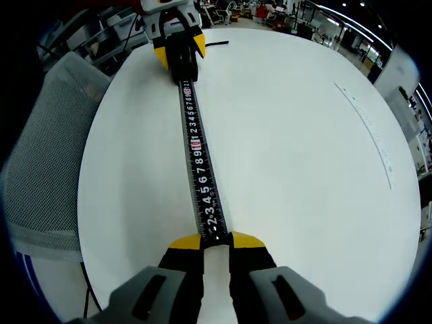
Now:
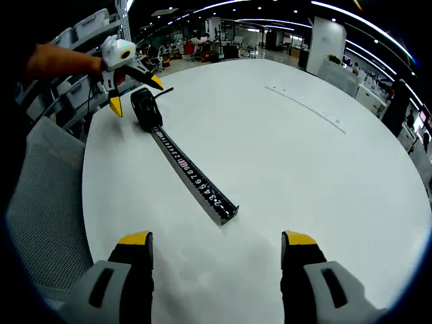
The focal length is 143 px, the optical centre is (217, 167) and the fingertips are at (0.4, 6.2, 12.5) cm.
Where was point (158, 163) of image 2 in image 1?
[174, 123]
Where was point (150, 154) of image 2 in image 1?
[170, 110]
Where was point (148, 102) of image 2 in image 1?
[183, 51]
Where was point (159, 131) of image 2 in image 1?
[189, 87]
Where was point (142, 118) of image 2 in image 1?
[175, 66]
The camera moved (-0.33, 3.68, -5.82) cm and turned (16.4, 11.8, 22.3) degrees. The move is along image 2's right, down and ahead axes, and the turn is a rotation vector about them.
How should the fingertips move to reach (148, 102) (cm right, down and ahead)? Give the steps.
Match in image 1: (183, 51)
Lens distortion: too large to triangulate
Estimated depth: about 23.7 cm
Right of the camera: about -13.8 cm
Down from the camera: about -12.7 cm
From the fingertips = (right, down, depth) - fingertips = (-13.8, -12.7, 23.7) - (0.4, 6.2, 12.5) = (-14.2, -18.9, 11.2) cm
Between the fingers? no
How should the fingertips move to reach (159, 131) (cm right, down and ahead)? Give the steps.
Match in image 1: (189, 87)
Lens distortion: too large to triangulate
Estimated depth: about 25.9 cm
Right of the camera: about -11.5 cm
Down from the camera: about -7.1 cm
From the fingertips = (right, down, depth) - fingertips = (-11.5, -7.1, 25.9) - (0.4, 6.2, 12.5) = (-11.9, -13.3, 13.4) cm
Between the fingers? no
